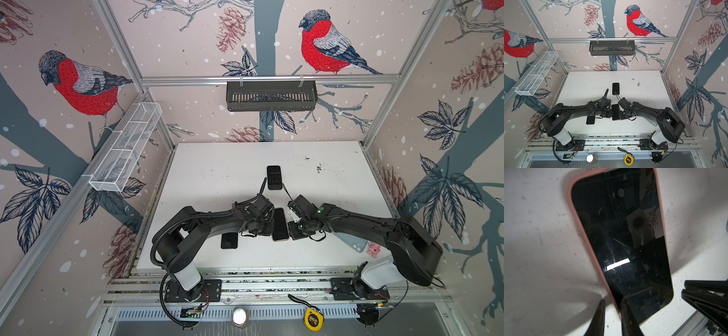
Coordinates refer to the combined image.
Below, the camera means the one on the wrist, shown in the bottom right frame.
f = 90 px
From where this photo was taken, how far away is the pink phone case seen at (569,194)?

roughly 64 millimetres

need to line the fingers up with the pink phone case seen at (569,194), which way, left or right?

left

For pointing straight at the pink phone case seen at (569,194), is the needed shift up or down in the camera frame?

up

